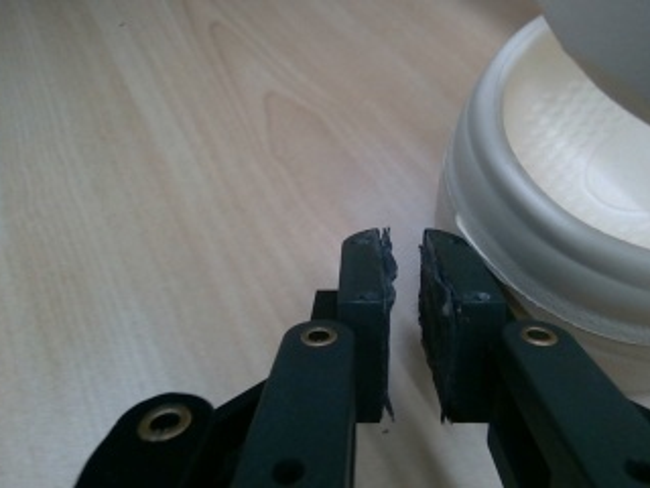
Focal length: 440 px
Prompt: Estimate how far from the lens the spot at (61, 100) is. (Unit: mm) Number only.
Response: 195

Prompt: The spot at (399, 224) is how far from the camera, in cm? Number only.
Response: 14.1

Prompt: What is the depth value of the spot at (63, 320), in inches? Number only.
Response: 5.5

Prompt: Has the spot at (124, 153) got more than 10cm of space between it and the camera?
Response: Yep

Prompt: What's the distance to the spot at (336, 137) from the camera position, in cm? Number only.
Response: 16.3

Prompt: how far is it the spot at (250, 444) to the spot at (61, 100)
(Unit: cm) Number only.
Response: 19.4

